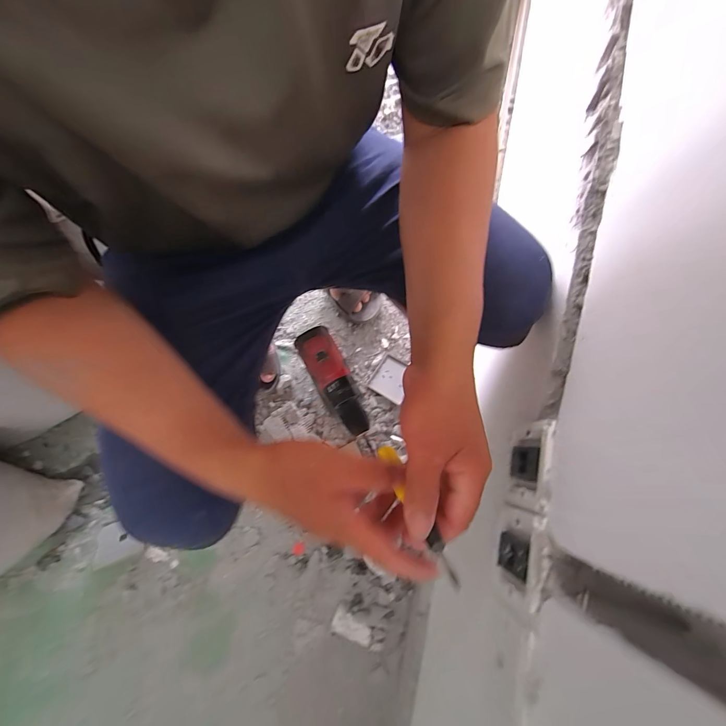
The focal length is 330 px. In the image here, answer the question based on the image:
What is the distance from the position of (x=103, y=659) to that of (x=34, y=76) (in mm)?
836

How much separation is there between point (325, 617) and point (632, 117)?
79.7cm

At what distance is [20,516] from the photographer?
22.07 inches

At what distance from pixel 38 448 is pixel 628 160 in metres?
0.998

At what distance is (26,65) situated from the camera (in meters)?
0.133

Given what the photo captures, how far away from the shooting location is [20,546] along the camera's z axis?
1.801 feet

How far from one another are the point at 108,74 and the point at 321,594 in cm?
69.6

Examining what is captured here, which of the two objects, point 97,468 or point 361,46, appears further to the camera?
point 97,468

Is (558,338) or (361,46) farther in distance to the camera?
(558,338)

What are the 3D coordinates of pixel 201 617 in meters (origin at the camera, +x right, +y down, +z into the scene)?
(-0.283, 0.445, 0.573)

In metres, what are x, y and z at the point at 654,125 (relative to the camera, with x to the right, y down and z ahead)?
(0.245, -0.200, 0.276)

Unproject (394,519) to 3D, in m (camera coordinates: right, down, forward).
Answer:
(0.027, 0.134, 0.281)

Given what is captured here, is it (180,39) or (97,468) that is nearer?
(180,39)

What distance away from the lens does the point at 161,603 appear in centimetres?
57.3

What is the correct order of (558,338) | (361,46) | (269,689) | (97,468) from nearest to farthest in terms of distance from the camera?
1. (361,46)
2. (558,338)
3. (269,689)
4. (97,468)

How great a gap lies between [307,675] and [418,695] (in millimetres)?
201

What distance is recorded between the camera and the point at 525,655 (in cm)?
26.0

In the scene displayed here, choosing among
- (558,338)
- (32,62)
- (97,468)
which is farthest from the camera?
(97,468)

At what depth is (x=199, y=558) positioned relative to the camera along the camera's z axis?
0.597m

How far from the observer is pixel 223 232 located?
0.929 ft

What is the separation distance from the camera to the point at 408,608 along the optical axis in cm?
57.3

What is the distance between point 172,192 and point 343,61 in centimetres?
13.9

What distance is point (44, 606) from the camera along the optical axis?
1.891ft
